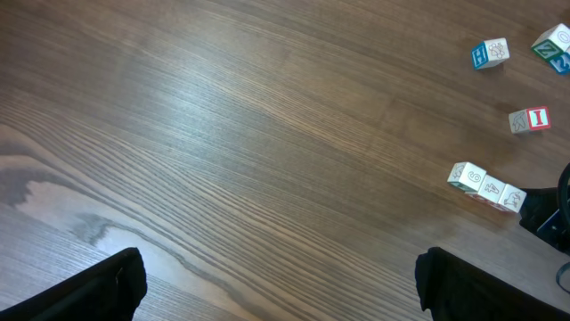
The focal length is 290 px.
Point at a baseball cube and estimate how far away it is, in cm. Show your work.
Position in the image: (490, 53)
Edges: (487, 40), (492, 66)
Span in pixels = √((492 − 487)² + (66 − 40)²) = 26 px
Physical span ≈ 3.7 cm
Distance = focal length × physical span / span in pixels = 290 × 3.7 / 26 = 41.3 cm
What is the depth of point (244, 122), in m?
0.418
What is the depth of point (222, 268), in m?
0.399
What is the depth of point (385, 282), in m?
0.400
